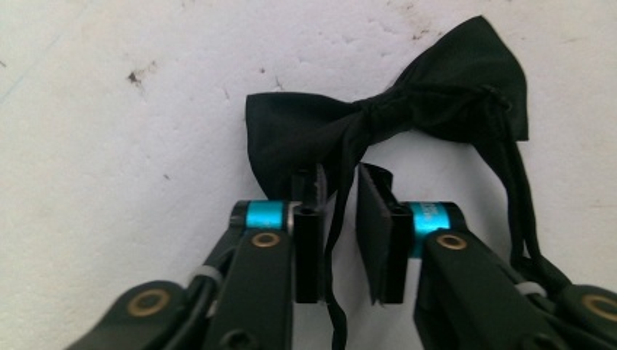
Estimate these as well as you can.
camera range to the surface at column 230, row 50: 13 cm
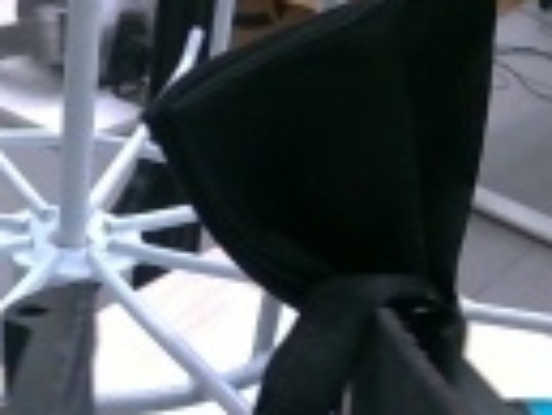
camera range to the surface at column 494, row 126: 261 cm
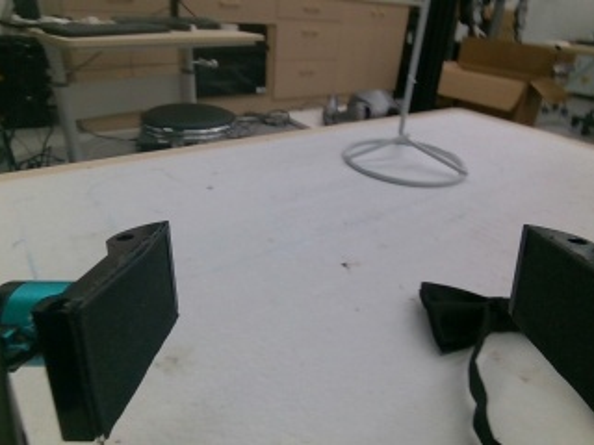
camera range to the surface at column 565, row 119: 338 cm
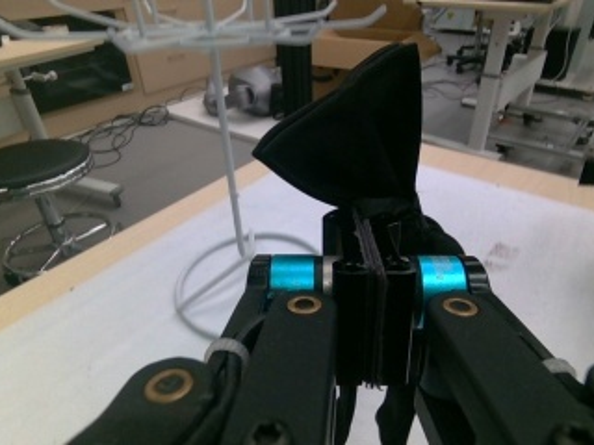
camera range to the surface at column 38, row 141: 121 cm
